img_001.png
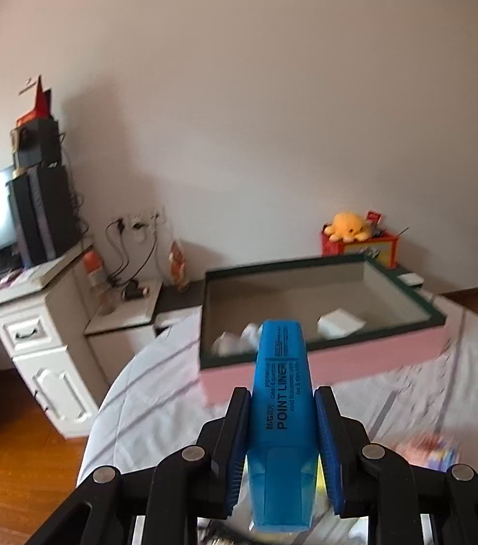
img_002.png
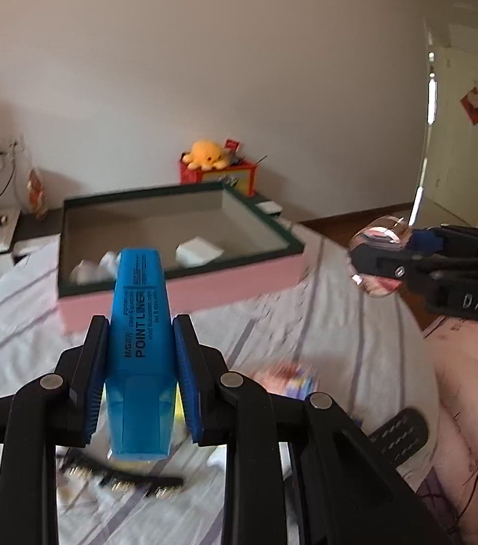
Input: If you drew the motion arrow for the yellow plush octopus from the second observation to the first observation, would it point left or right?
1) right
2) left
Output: 1
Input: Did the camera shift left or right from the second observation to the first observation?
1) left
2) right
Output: 1
